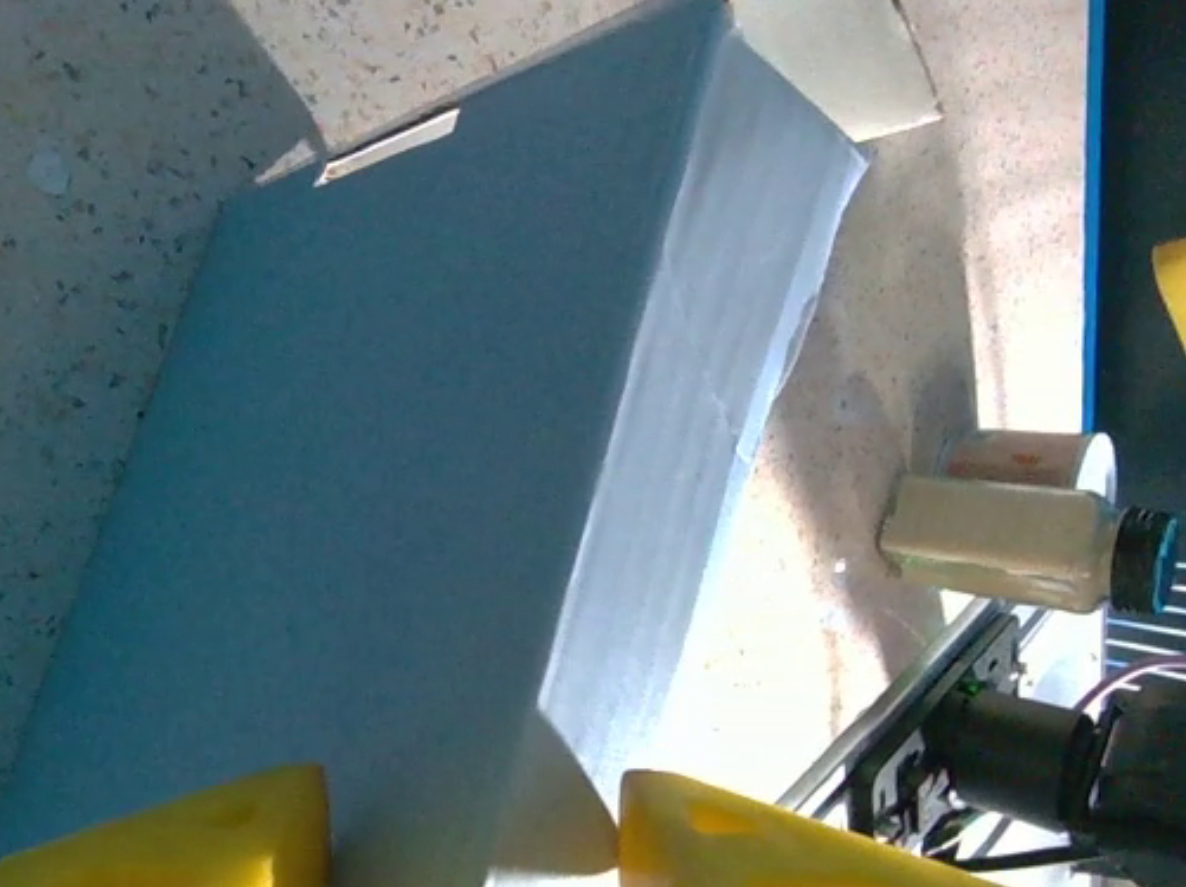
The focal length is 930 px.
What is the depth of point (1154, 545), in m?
0.36
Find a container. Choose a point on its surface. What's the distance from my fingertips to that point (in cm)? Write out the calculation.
Where the fingertips would meet: at (469, 819), depth ≈ 9.3 cm
Container: at (1054, 547), depth ≈ 37.5 cm
Ahead = object depth - fingertip depth = 37.5 - 9.3 = 28.2 cm
Right of the fingertips ≈ 24.4 cm
Down from the fingertips ≈ -0.7 cm
Distance = √(ahead² + right² + down²) = √(28.2² + 24.4² + (-0.7)²) = 37.3 cm
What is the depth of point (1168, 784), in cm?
39.7
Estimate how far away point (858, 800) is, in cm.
43.9
